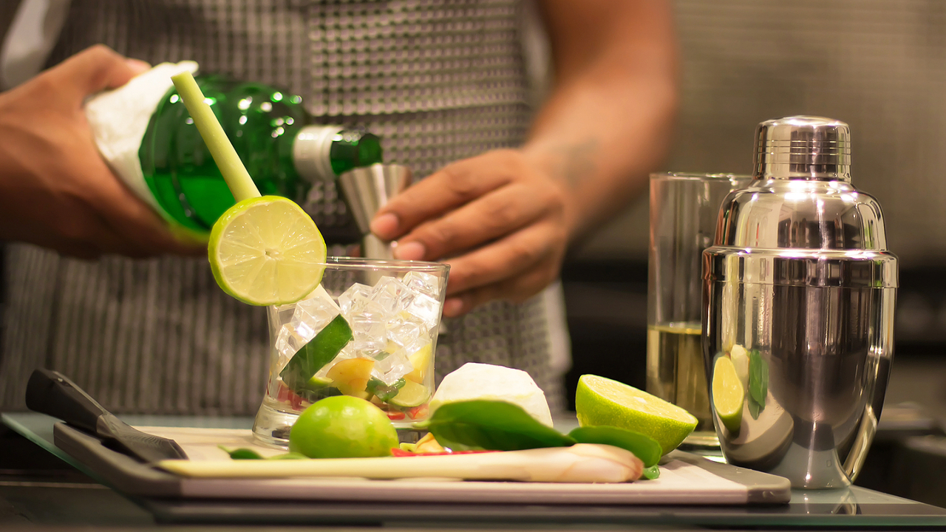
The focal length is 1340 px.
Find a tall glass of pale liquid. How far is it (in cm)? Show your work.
Pixel: (681, 289)
Opposite edges: (685, 174), (685, 442)
Span in pixels = 442 - 174 = 268 px
Physical span ≈ 15.0 cm
Depth = focal length * physical span / span in pixels = 1340 * 15.0 / 268 = 75.0 cm
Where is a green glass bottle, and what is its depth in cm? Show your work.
Pixel: (256, 143)
Opposite edges: (140, 160), (377, 137)
Span in pixels = sqrt((377 - 140)^2 + (160 - 137)^2) = 238 px
Physical span ≈ 15.4 cm
Depth = focal length * physical span / span in pixels = 1340 * 15.4 / 238 = 86.7 cm
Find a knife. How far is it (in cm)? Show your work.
Pixel: (94, 418)
Opposite edges: (29, 383), (185, 458)
Span in pixels = sqrt((185 - 29)^2 + (458 - 383)^2) = 173 px
Physical span ≈ 8.4 cm
Depth = focal length * physical span / span in pixels = 1340 * 8.4 / 173 = 65.1 cm
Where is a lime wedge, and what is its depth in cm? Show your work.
Pixel: (631, 411)
Opposite edges: (575, 392), (692, 431)
Span in pixels = sqrt((692 - 575)^2 + (431 - 392)^2) = 123 px
Physical span ≈ 6.1 cm
Depth = focal length * physical span / span in pixels = 1340 * 6.1 / 123 = 66.5 cm
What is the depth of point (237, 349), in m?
1.084
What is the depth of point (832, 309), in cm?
62.4
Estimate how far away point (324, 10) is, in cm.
107.3
